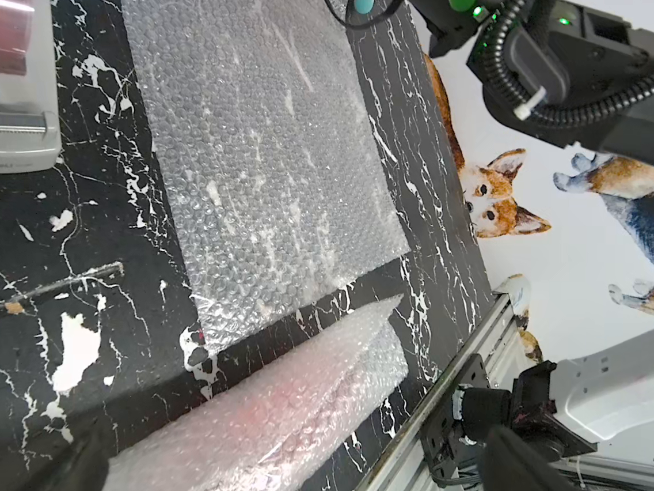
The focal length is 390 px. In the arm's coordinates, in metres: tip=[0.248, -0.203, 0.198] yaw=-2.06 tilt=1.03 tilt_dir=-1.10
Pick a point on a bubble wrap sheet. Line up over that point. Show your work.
Bubble wrap sheet: at (196, 488)
Going straight down, the gripper lands at: (71, 401)
Gap right in the picture ≈ 0.049 m
Gap up in the picture ≈ -0.039 m
Picture right, in the arm's axes = (cos(yaw), sin(yaw)) = (cos(-2.06), sin(-2.06)) = (-0.470, -0.883)
Picture up, in the arm's axes = (-sin(yaw), cos(yaw)) = (0.883, -0.470)
Move = gap right × picture right + gap up × picture up = 0.049 × (-0.470, -0.883) + (-0.039) × (0.883, -0.470) = (-0.057, -0.025) m
Target = tip + move = (0.248, -0.203) + (-0.057, -0.025) = (0.191, -0.228) m
Distance to move = √((-0.057)² + (-0.025)²) = 0.062 m
Already lined up (within 0.02 m)? 0.062 ≥ 0.02, so no
